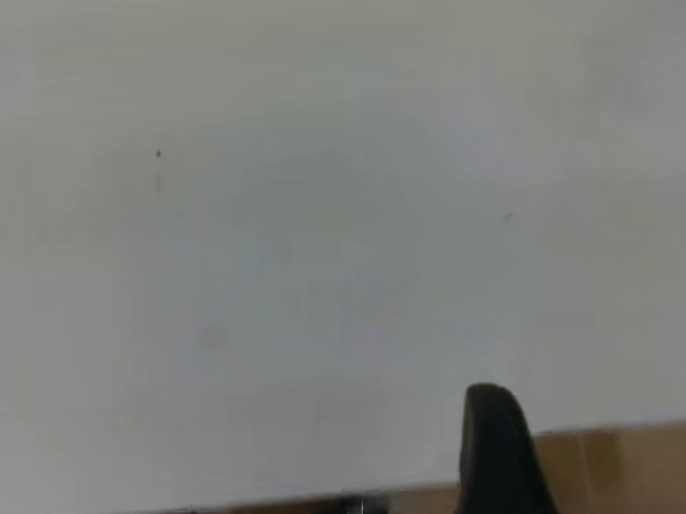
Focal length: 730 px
> What depth does the camera see the spot at pixel (45,33) at? No need to be exact. Spell it out.
Fifty-three centimetres
> What's the camera's distance to the spot at pixel (155,382)? No need to be exact. Spell it out.
Forty-six centimetres
> What's the range from the camera to the spot at pixel (643,173)? No need to be exact. Spell it out.
Fifty-one centimetres
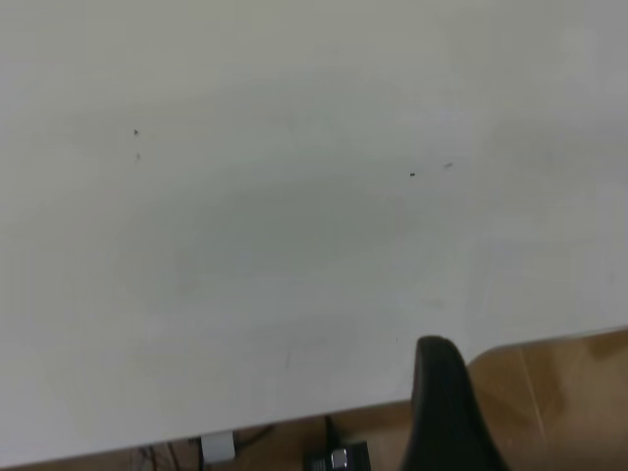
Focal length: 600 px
> What depth does the camera see the spot at pixel (579,20) at? No need to be exact. Spell it out.
Forty-nine centimetres
> What's the camera's distance to the spot at pixel (158,328)? No need to be exact. Spell it out.
Forty-two centimetres
> What's the range from the camera to the spot at pixel (139,184)? No need to be exact. Spell it out.
Forty-five centimetres
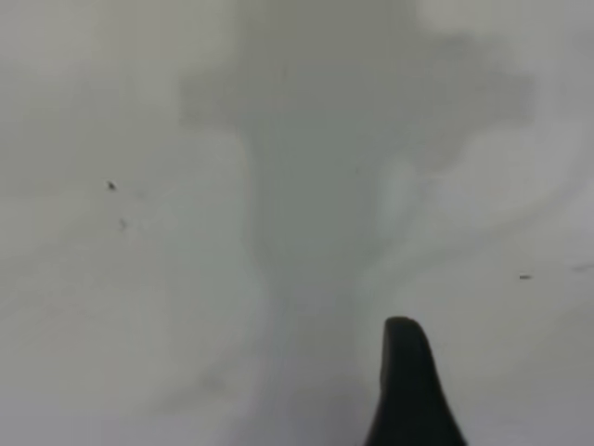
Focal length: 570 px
> What depth does the camera see the spot at pixel (125,430) at? No need to be exact. Spell it out.
Thirty-six centimetres
> What's the camera's distance to the spot at pixel (277,408)? No need to be exact. Spell it out.
Thirty-five centimetres
> What's the range from the camera to the spot at pixel (92,244)? No need to be exact. Spell it out.
Thirty centimetres
